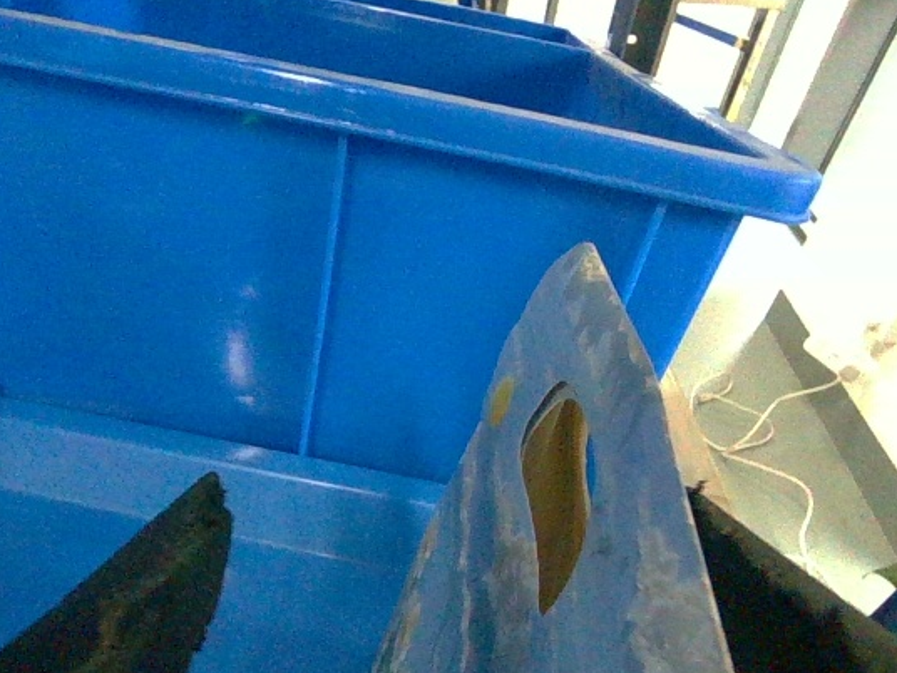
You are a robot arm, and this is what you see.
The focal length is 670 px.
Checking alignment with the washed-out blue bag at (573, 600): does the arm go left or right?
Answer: right
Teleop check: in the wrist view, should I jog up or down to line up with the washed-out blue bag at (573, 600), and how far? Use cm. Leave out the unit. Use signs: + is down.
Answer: 0.2
